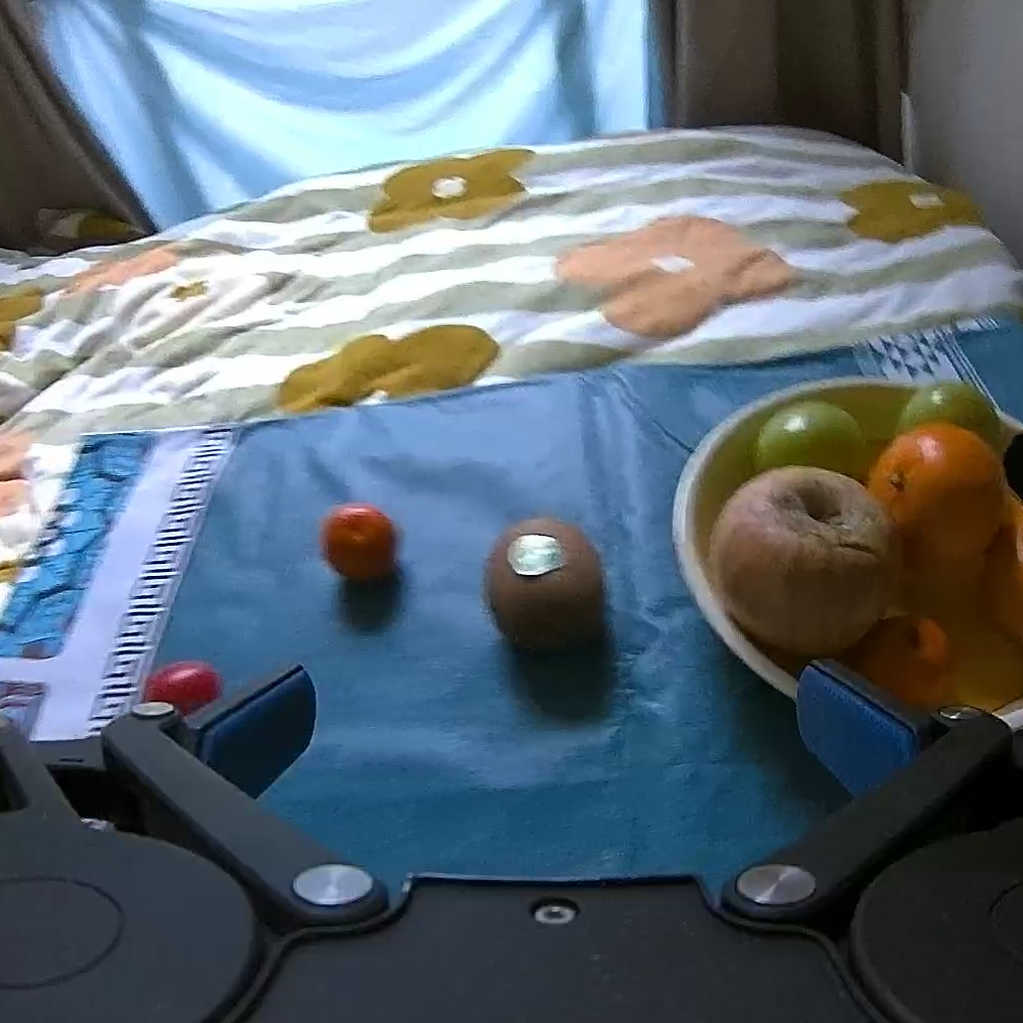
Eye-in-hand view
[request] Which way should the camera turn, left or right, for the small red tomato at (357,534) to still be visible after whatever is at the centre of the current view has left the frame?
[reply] left
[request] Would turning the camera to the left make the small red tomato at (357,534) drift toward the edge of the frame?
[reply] no
